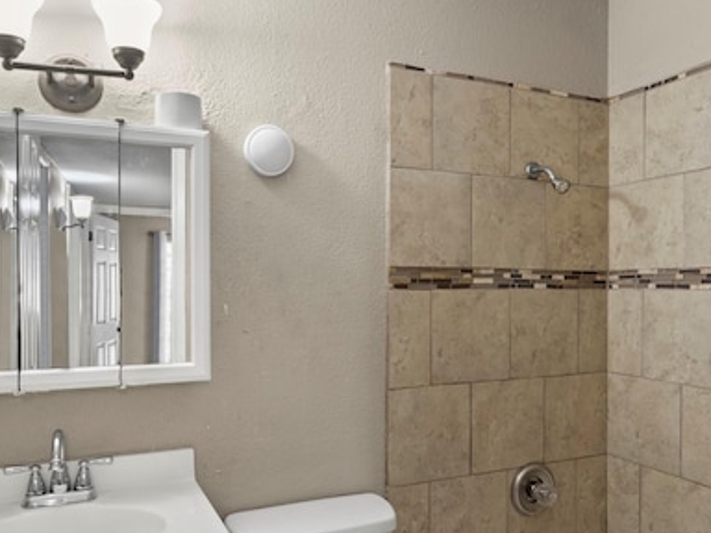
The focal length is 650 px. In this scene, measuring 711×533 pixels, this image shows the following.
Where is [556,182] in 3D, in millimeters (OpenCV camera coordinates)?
(621, -258, 2026)

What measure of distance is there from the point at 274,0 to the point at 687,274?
4.74 feet

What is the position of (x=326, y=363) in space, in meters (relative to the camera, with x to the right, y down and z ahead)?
(-0.08, 0.28, 1.86)

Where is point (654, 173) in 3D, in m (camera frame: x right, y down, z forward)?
(0.96, -0.30, 2.10)

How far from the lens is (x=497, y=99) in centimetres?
209

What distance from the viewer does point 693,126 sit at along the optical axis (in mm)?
1968

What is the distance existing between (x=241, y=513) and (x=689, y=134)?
1.71m

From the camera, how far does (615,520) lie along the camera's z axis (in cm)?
219

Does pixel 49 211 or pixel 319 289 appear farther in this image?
pixel 319 289

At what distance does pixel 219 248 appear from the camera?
5.73ft

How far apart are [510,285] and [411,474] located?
670mm

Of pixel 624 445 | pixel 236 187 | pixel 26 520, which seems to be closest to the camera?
pixel 26 520

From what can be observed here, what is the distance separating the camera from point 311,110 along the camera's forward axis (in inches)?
73.3

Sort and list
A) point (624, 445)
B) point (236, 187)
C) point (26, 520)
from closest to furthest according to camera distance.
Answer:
1. point (26, 520)
2. point (236, 187)
3. point (624, 445)

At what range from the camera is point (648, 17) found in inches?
84.8

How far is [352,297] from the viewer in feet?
6.21

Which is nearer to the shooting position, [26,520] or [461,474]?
[26,520]

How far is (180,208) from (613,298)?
147 cm

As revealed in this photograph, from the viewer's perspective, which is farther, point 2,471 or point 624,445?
point 624,445

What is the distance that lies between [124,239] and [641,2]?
1796mm

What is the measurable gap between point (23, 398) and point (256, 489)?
2.10 feet

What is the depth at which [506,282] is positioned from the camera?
2.08 m

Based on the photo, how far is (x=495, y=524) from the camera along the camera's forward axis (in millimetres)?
2037
